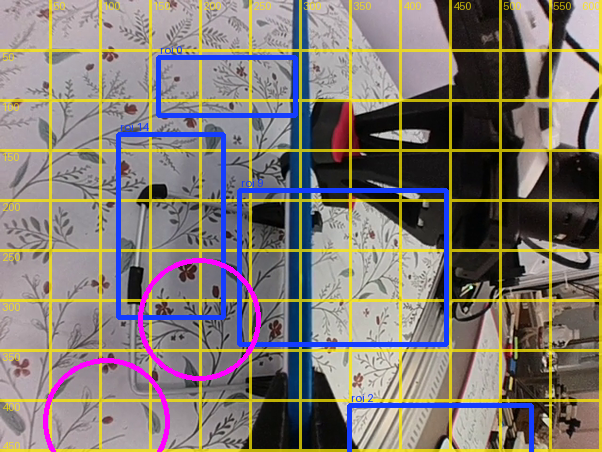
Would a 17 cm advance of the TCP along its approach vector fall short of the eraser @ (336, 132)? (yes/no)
No.
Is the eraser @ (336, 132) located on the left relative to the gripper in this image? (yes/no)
No.
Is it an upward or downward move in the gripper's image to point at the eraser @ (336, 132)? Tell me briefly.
It has to go up to point at the eraser @ (336, 132).
